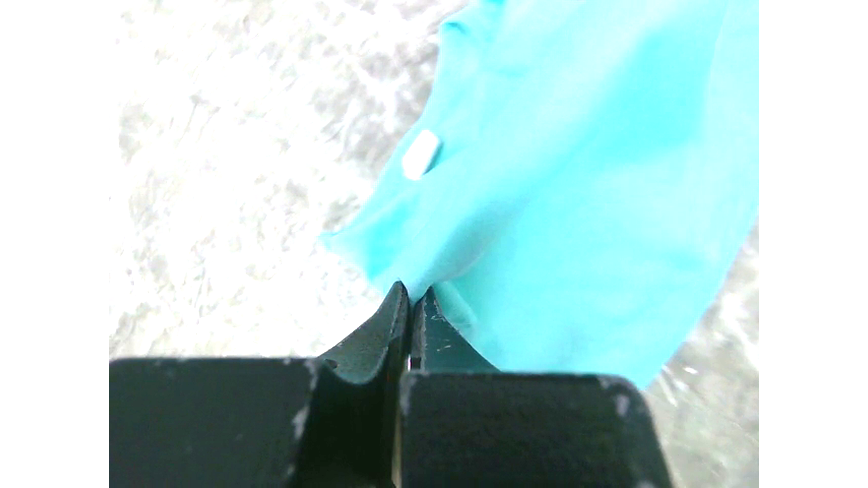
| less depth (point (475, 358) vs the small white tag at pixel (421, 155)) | point (475, 358) |
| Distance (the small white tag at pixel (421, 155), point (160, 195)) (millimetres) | 179 |
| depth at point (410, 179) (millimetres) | 244 |
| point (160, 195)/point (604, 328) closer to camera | point (604, 328) |
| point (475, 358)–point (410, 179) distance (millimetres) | 176 |
